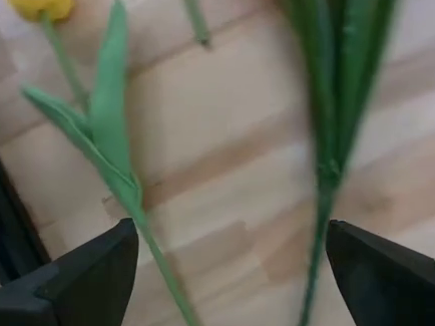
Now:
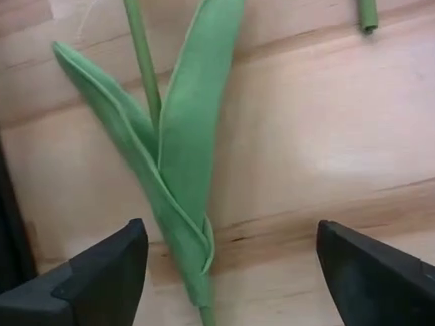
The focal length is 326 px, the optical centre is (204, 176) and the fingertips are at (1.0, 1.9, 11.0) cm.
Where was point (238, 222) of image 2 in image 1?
[156, 172]
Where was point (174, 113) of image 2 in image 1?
[96, 113]
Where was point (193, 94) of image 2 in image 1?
[107, 100]
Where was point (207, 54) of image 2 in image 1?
[110, 75]
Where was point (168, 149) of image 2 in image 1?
[98, 134]
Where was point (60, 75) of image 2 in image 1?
[28, 105]
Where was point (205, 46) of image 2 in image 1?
[108, 72]
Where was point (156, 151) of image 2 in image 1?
[92, 137]
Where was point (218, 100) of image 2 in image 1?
[123, 101]
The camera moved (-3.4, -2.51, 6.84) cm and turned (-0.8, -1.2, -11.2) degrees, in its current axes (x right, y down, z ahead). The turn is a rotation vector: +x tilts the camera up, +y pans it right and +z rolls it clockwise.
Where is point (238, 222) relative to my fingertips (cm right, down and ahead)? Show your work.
Match in image 1: (156, 172)
Lens distortion: small
Without the rotation = (156, 172) rotated by (0.8, 1.2, 11.2) degrees = (165, 159)
Parallax in x = 165 - 238 = -73 px
Pixels from centre = 165 - 204 = -39 px
Depth = (focal length * move right - pixels from centre * move ahead) / parallax = (326 * (-3.4) - (-39) * 6.84) / (-73) = (-1108.4 - (-266.76)) / (-73) = -841.64 / (-73) = 11.5 cm
Right of the camera = (x - centre x) * depth / focal length = (238 - 204) * 11.5 / 326 = 1.2 cm
Down from the camera = (y - centre y) * depth / focal length = (222 - 176) * 11.5 / 326 = 1.6 cm
Offset = (right, down, depth) - fingertips = (1.2, 1.6, 11.5) - (1.0, 1.9, 11.0) = (0.2, -0.3, 0.5) cm
If I closed now, would that point be between the fingertips? maybe
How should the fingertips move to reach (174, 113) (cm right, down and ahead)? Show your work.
Match in image 1: (96, 113)
Lens distortion: small
Without the rotation = (96, 113) rotated by (0.8, 1.2, 11.2) degrees = (118, 90)
Parallax in x = 118 - 174 = -56 px
Pixels from centre = 118 - 204 = -86 px
Depth = (focal length * move right - pixels from centre * move ahead) / parallax = (326 * (-3.4) - (-86) * 6.84) / (-56) = (-1108.4 - (-588.24)) / (-56) = -520.16 / (-56) = 9.3 cm
Right of the camera = (x - centre x) * depth / focal length = (174 - 204) * 9.3 / 326 = -0.9 cm
Down from the camera = (y - centre y) * depth / focal length = (113 - 176) * 9.3 / 326 = -1.8 cm
Offset = (right, down, depth) - fingertips = (-0.9, -1.8, 9.3) - (1.0, 1.9, 11.0) = (-1.9, -3.7, -1.7) cm
If I closed now, would that point be between the fingertips? no
